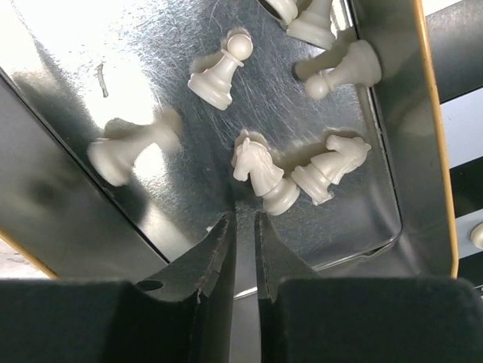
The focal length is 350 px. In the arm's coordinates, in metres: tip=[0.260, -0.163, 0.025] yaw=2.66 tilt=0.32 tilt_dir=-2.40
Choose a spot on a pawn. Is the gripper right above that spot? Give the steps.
Pawn: pixel (359, 69)
Going straight down, the gripper lands at: (244, 206)
Offset right in the image: about 0.039 m
Offset up in the image: about 0.063 m
Image right, in the arm's axes = (cos(yaw), sin(yaw)) = (cos(2.66), sin(2.66)) = (-0.886, 0.463)
Image up, in the arm's axes = (-sin(yaw), cos(yaw)) = (-0.463, -0.886)
Move = offset right * image right + offset up * image up = 0.039 * (-0.886, 0.463) + 0.063 * (-0.463, -0.886) = (-0.064, -0.038) m
New position = tip + move = (0.260, -0.163) + (-0.064, -0.038) = (0.196, -0.201) m
Distance to move = sqrt((-0.064)^2 + (-0.038)^2) = 0.074 m
Lined up (within 0.02 m)? 0.074 >= 0.02, so no
